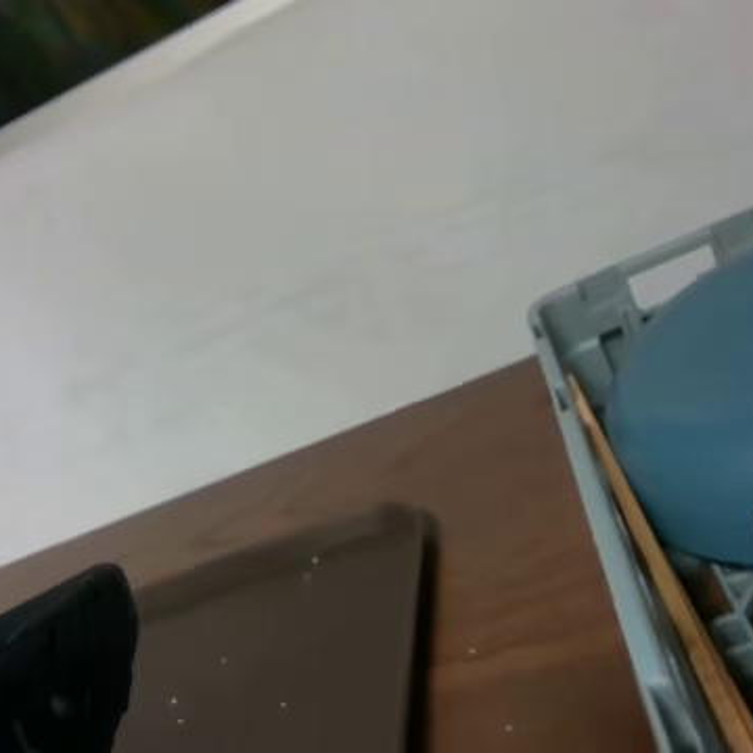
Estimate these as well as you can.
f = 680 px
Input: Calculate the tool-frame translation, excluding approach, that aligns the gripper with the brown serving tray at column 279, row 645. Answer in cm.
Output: Left by 11.2 cm, down by 26.0 cm
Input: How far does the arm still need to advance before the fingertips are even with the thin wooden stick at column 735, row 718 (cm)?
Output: 7.0 cm
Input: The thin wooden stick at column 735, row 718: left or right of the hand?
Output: Right
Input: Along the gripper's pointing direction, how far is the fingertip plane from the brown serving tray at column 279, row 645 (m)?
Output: 0.242 m
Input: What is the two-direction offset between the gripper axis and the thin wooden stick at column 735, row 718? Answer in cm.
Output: Right by 8.3 cm, down by 10.7 cm
